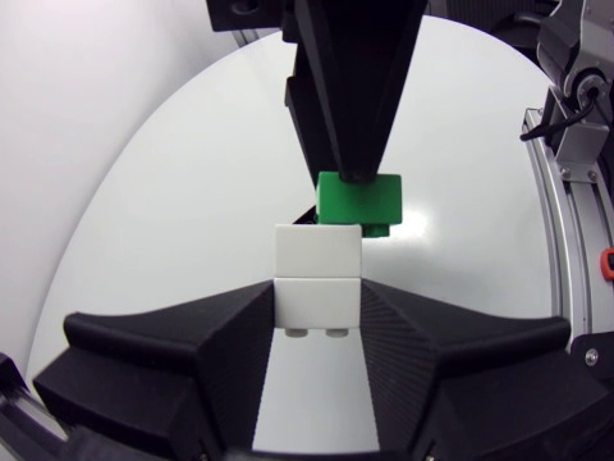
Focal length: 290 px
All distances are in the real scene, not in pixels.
Any idea how far the point at [545, 176] is from the point at [519, 101]?
Answer:
Best guess: 17.3 centimeters.
Is the point at [494, 124] less than 50 centimeters away from where the picture was taken? True or false?
Answer:
True.
How much distance separates the camera from the green brick? If something is missing from the image, reply skip.
Answer:
Its depth is about 10.8 centimeters.
